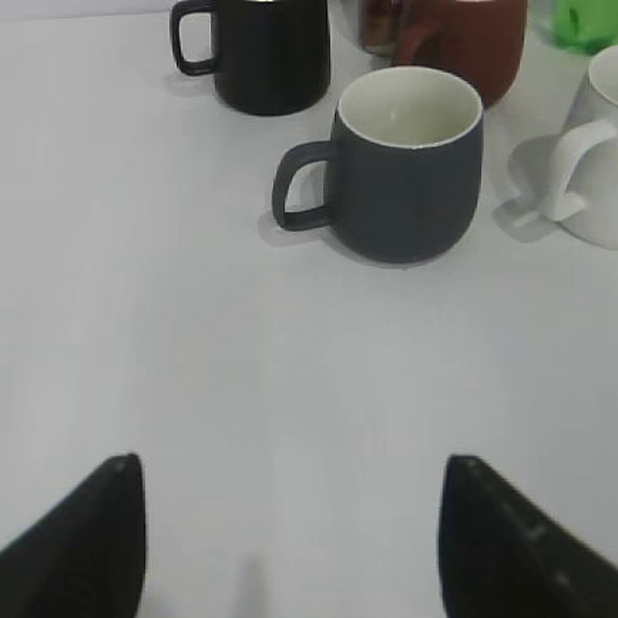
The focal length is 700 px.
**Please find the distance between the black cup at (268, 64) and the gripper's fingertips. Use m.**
0.431 metres

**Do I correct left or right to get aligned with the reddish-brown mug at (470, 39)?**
right

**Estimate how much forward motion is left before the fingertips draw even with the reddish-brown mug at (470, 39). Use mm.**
402 millimetres

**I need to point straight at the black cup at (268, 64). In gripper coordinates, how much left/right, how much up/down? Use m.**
0.009 metres to the left, 0.065 metres up

